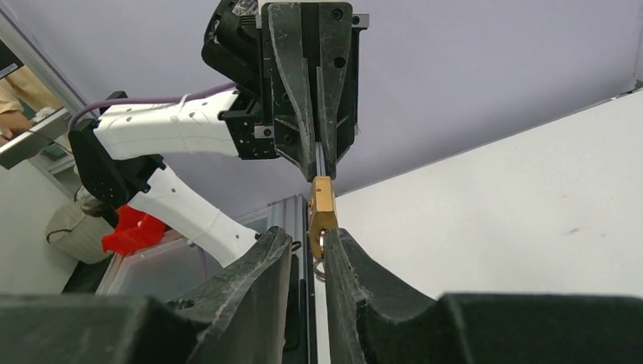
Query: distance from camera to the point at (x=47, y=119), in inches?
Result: 34.3 inches.
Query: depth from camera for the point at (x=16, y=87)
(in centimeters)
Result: 117.6 centimeters.
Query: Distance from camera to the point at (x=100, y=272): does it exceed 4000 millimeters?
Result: No.
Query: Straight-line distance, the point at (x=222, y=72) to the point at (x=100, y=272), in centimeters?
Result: 265.9 centimeters.
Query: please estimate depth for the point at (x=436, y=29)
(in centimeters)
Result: 68.7 centimeters.
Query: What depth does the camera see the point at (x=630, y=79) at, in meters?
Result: 0.772 meters.
